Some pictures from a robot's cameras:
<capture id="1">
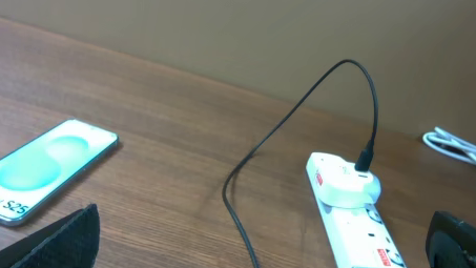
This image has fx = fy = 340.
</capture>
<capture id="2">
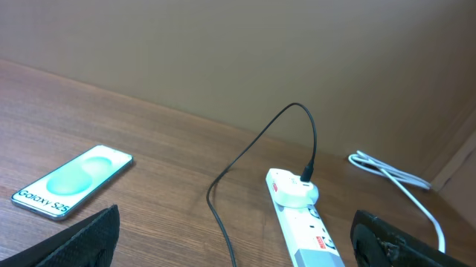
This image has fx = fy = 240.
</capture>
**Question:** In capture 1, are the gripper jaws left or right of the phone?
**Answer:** right

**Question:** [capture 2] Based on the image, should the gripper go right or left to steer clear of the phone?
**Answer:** right

